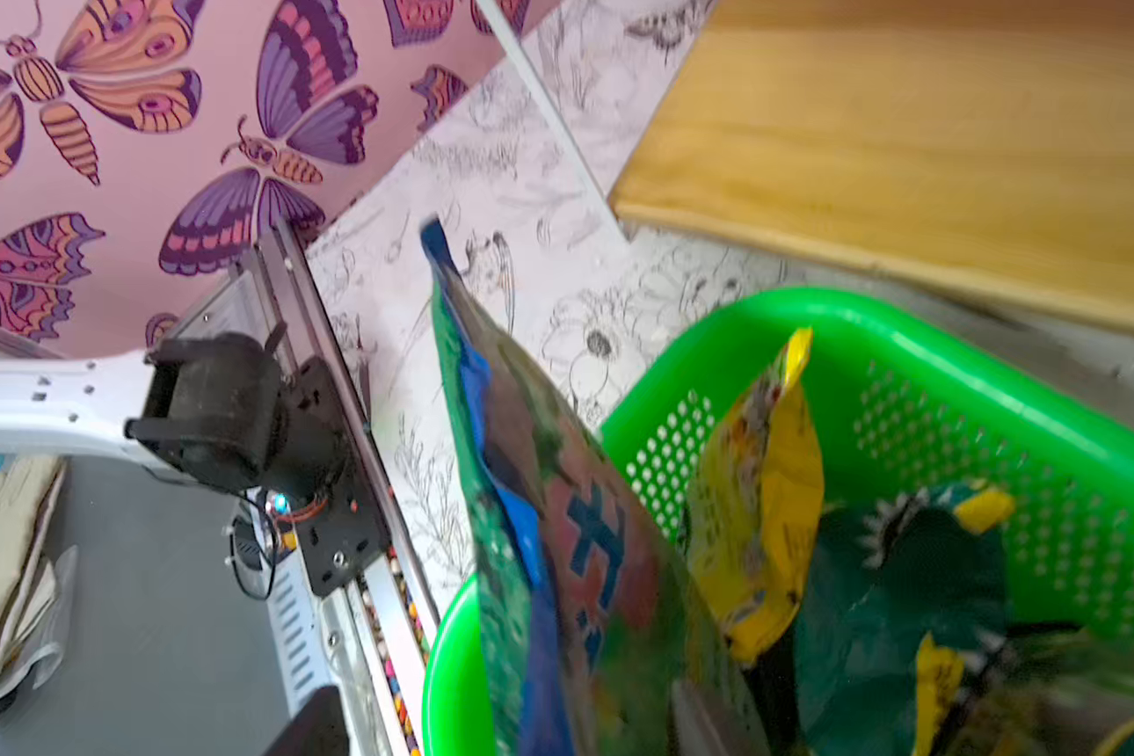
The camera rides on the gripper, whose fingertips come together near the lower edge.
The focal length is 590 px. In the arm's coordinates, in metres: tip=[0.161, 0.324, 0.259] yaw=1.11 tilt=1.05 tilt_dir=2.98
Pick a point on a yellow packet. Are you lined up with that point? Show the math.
Yellow packet: pixel (758, 497)
Where the gripper would land if lowered straight down: (747, 738)
Offset right in the image ≈ 0.035 m
Offset up in the image ≈ 0.067 m
Image right, in the arm's axes = (cos(yaw), sin(yaw)) = (cos(1.11), sin(1.11)) = (0.445, 0.896)
Image up, in the arm's axes = (-sin(yaw), cos(yaw)) = (-0.896, 0.445)
Move = offset right × image right + offset up × image up = 0.035 × (0.445, 0.896) + 0.067 × (-0.896, 0.445) = (-0.044, 0.061) m
New position = tip + move = (0.161, 0.324) + (-0.044, 0.061) = (0.117, 0.385) m
Length of the move = √((-0.044)² + 0.061²) = 0.075 m
Lined up (within 0.02 m)? 0.075 ≥ 0.02, so no
